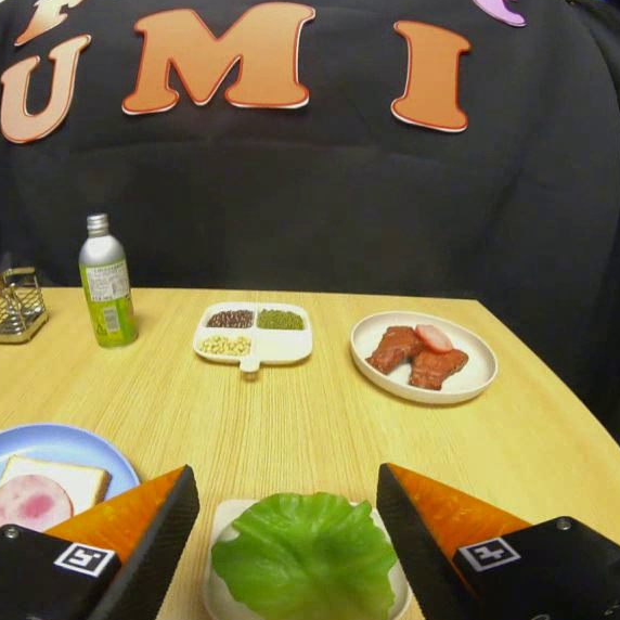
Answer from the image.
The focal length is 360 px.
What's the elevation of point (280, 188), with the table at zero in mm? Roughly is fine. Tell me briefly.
Its height is 219 mm.
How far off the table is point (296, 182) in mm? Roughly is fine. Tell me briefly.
Its height is 233 mm.
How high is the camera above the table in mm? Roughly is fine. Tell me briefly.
The camera is at 269 mm.
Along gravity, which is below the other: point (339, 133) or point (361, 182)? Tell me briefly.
Point (361, 182) is lower.
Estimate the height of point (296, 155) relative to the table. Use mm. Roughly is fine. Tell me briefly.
Its height is 294 mm.
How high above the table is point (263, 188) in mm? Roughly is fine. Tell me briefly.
It's 218 mm up.
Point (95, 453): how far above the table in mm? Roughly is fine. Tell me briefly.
Its height is 21 mm.
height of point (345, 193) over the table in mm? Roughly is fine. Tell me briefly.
Its height is 216 mm.
